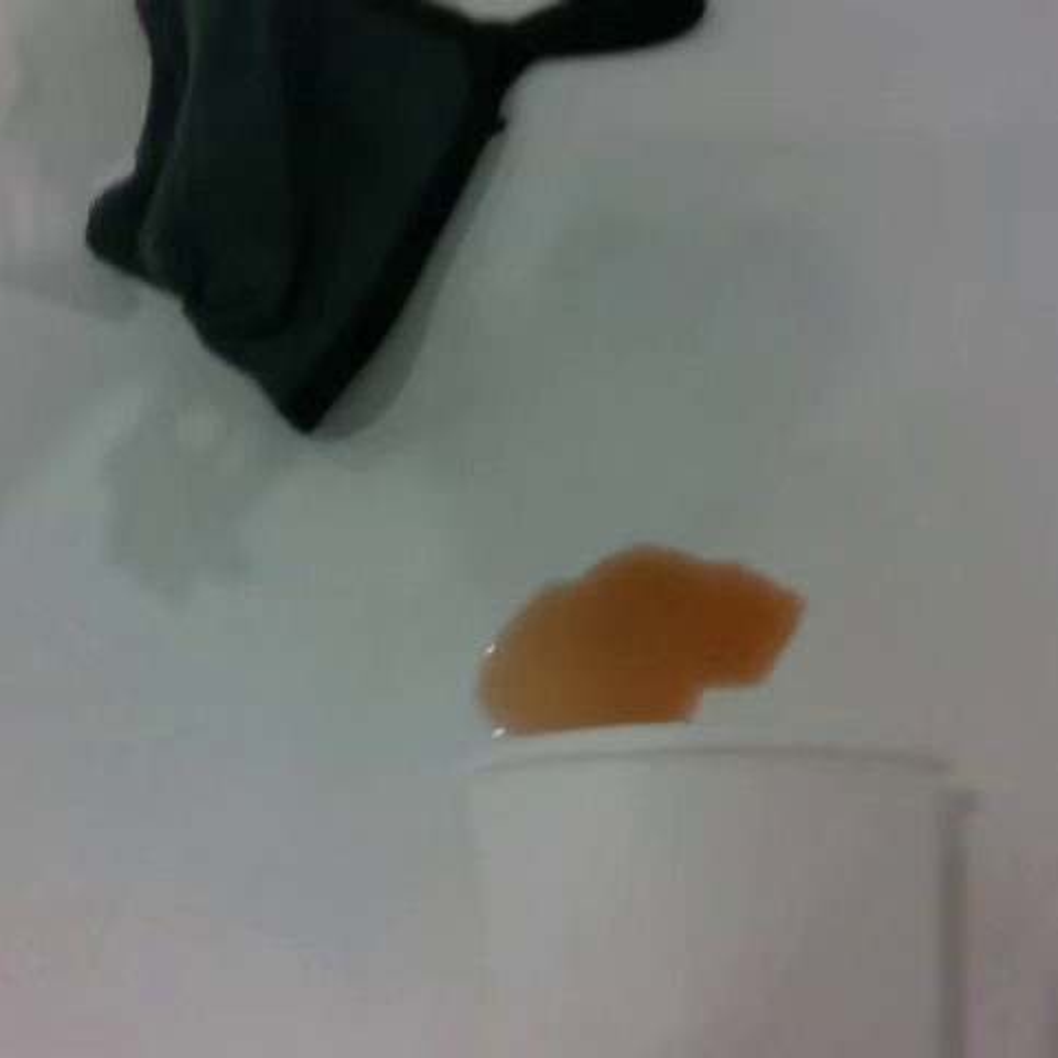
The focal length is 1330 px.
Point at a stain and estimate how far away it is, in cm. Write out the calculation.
Location: (640, 638)
Endpoints: (488, 651), (801, 621)
Span in pixels = √((801 - 488)² + (651 - 621)²) = 314 px
Physical span ≈ 5.8 cm
Depth = focal length × physical span / span in pixels = 1330 × 5.8 / 314 = 24.6 cm
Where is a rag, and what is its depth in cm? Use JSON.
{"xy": [300, 199], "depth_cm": 27.9}
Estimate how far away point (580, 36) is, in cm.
30.3
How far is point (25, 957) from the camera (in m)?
0.253
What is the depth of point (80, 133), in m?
0.333
